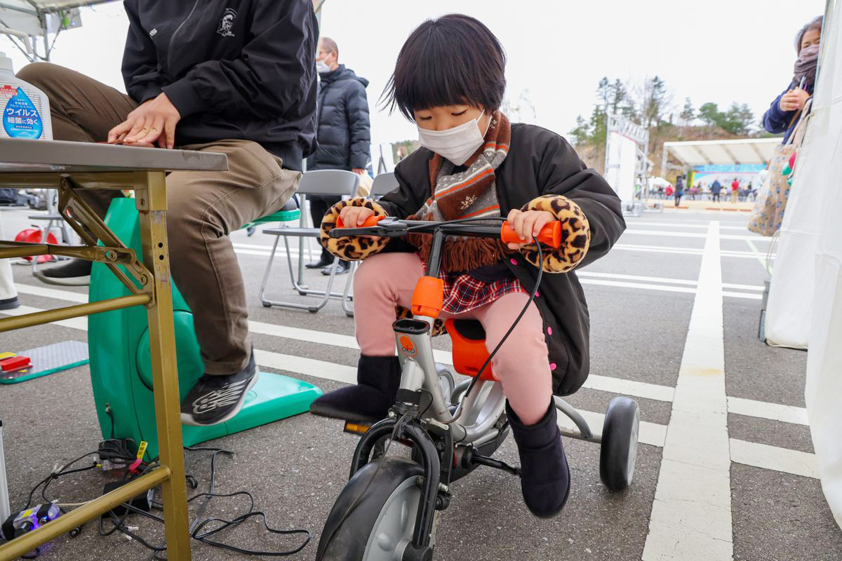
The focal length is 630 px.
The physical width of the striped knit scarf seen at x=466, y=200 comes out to 128 millimeters.
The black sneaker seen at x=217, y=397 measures 106 millimeters across.
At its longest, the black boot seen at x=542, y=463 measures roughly 201 millimeters.
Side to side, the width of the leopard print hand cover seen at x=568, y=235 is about 106 millimeters.
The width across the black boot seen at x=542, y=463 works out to 78 millimeters.
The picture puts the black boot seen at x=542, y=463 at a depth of 1053 millimeters.
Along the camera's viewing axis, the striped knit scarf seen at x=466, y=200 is 1148 millimeters out.
